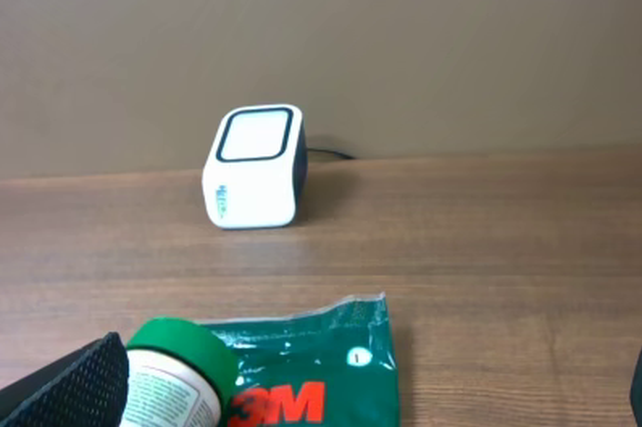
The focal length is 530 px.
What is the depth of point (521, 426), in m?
0.291
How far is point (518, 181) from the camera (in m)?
0.556
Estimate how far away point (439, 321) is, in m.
0.374
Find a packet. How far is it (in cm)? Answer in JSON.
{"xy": [312, 416], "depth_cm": 28.9}
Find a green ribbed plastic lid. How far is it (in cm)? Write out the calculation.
Position in the image: (171, 335)
Opposite edges: (144, 325), (234, 379)
Apparent span = √((234 − 144)² + (379 − 325)²) = 105 px
True span ≈ 5.8 cm
Depth = focal length × true span ÷ apparent span = 530 × 5.8 ÷ 105 = 29.3 cm
